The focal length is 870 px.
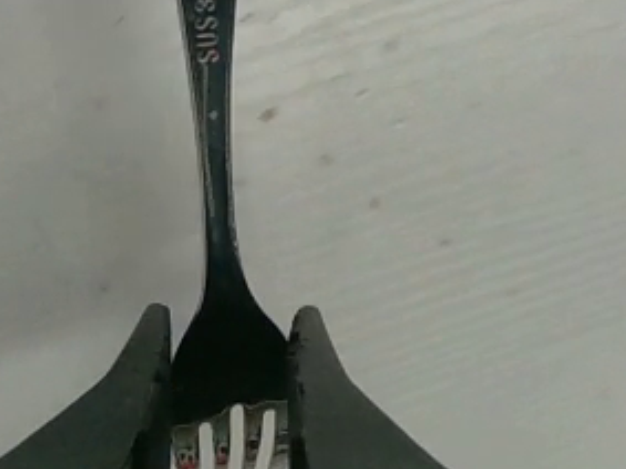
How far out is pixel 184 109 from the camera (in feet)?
0.547

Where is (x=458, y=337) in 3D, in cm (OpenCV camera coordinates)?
(3.4, 2.4, 20.6)

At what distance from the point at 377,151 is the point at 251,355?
58mm

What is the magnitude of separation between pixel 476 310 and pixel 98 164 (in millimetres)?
94

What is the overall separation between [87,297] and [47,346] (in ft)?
0.047

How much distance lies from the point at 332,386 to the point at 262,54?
7.9 cm

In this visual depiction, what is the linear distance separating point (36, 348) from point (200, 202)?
0.048 meters

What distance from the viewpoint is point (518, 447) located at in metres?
0.227

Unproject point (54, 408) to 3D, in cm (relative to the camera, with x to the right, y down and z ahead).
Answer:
(-5.7, 3.8, 18.9)

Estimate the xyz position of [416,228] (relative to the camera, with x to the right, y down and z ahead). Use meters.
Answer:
(0.023, -0.001, 0.191)

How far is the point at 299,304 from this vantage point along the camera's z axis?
19.2 centimetres

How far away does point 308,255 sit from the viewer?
0.187 metres

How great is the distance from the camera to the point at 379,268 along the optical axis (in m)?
0.193

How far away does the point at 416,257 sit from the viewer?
0.194m

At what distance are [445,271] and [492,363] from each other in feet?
0.101

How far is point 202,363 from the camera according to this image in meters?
0.139

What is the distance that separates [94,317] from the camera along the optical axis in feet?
0.596

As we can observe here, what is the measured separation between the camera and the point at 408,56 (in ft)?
0.566
